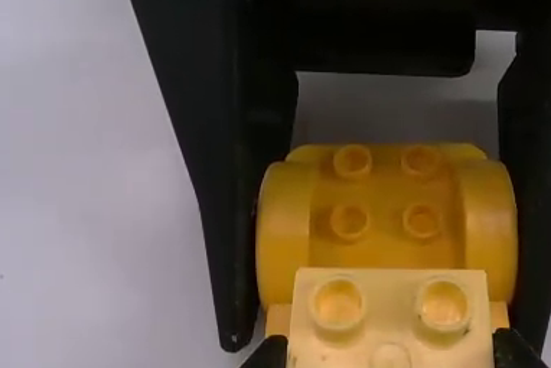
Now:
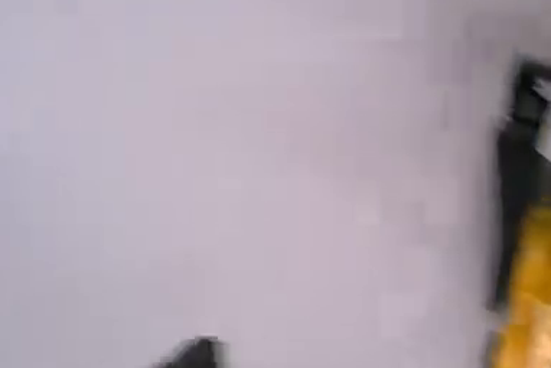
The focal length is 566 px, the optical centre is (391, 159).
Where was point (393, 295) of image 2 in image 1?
out of view
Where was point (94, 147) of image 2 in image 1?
out of view
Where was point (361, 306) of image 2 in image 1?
out of view
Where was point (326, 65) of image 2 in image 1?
out of view
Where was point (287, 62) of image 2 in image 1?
out of view
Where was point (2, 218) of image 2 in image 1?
out of view
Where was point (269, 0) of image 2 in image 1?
out of view
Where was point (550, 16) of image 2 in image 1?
out of view
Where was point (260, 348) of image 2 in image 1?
out of view
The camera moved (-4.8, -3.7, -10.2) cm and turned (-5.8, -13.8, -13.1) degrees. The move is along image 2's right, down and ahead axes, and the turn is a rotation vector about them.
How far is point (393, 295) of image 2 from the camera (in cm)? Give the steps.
In image 1: out of view, so can't triangulate
Depth ≈ 25.0 cm
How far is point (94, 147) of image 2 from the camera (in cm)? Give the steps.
In image 1: out of view, so can't triangulate
Depth ≈ 29.9 cm
